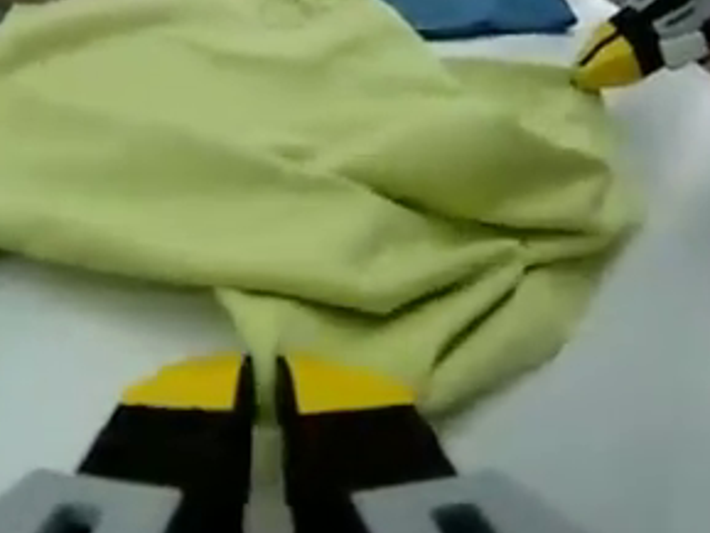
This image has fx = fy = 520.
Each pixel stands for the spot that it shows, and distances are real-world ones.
Query: how far away is pixel (296, 104) from pixel (593, 273)
Result: 168 mm.
Query: From pixel (598, 67), how far is pixel (701, 124)?
Result: 220 mm.
Query: Estimate, in the real 3D scene, the distance from pixel (200, 79) to pixel (62, 271).
Result: 119 mm.
Query: distance camera pixel (62, 271)
Result: 157 mm.
Query: How much distance separates the camera from pixel (593, 273)?
Result: 238 mm.
